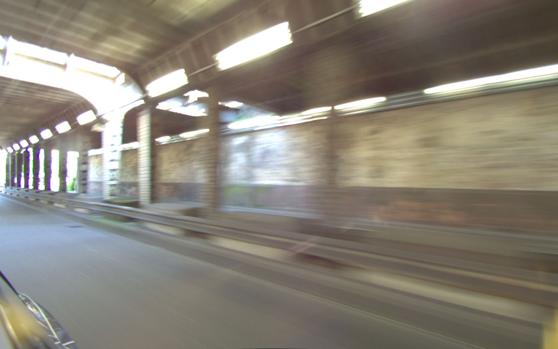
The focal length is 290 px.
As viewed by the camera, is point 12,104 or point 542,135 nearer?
point 542,135

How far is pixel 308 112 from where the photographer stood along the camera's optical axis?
12.2 meters

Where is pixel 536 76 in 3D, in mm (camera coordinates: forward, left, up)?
(7633, -6900, 2477)

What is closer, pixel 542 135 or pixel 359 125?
pixel 542 135

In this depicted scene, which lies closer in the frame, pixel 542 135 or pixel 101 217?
pixel 542 135

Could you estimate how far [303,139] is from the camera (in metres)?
12.7

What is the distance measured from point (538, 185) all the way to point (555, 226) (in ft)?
3.48

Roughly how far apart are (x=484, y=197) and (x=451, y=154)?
152 cm

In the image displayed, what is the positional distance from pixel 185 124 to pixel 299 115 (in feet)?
26.9

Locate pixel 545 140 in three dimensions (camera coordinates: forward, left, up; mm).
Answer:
(7612, -7122, 832)

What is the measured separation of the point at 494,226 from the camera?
26.5 feet

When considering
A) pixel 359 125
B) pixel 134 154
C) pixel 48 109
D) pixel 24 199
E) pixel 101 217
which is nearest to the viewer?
pixel 101 217

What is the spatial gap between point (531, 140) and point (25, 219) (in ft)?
54.5

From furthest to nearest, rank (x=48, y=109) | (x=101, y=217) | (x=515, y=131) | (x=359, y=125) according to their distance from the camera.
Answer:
(x=48, y=109) > (x=359, y=125) > (x=101, y=217) > (x=515, y=131)

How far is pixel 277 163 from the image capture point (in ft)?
45.1

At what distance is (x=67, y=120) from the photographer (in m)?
13.9

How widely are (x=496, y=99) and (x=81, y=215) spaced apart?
14.1 meters

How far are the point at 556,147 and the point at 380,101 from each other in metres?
4.85

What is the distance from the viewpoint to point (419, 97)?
9482mm

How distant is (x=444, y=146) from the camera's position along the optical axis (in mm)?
9169

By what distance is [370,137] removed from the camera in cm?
1076

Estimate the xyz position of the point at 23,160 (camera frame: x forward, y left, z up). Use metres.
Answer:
(22.55, 19.56, 1.01)

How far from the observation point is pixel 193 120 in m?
16.7
